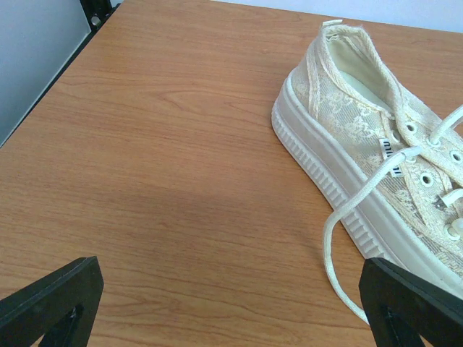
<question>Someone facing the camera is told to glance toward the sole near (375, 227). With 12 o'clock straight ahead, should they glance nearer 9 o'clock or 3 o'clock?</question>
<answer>9 o'clock</answer>
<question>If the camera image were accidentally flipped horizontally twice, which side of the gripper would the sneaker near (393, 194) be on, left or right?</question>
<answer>Right</answer>
